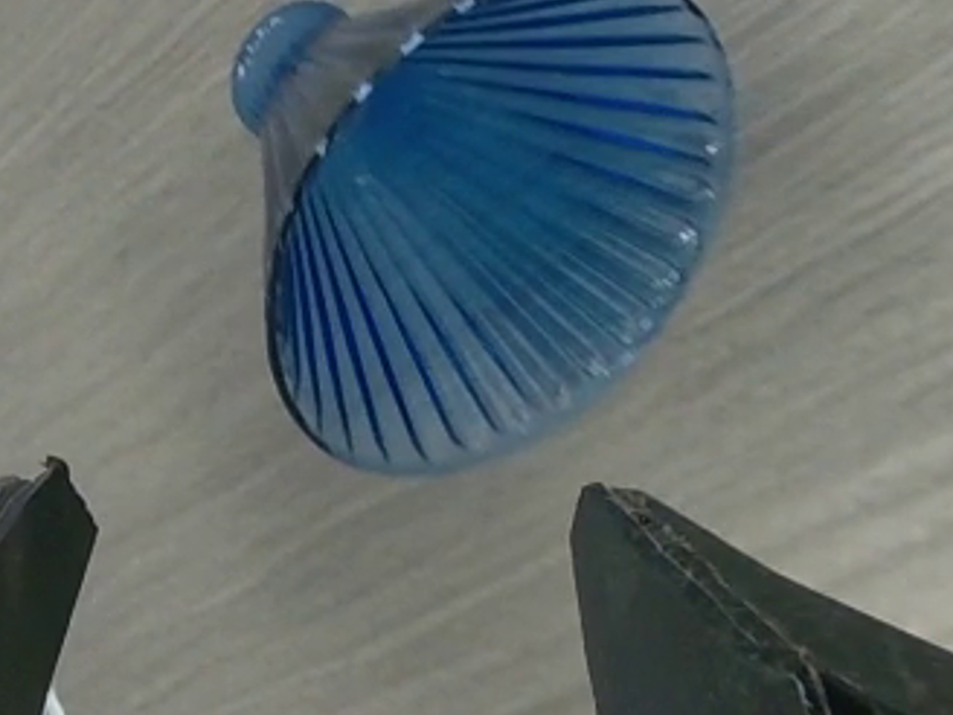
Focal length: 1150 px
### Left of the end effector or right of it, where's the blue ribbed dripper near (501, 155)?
Right, judging by the image.

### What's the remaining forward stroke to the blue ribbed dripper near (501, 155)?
Approximately 9.9 centimetres.

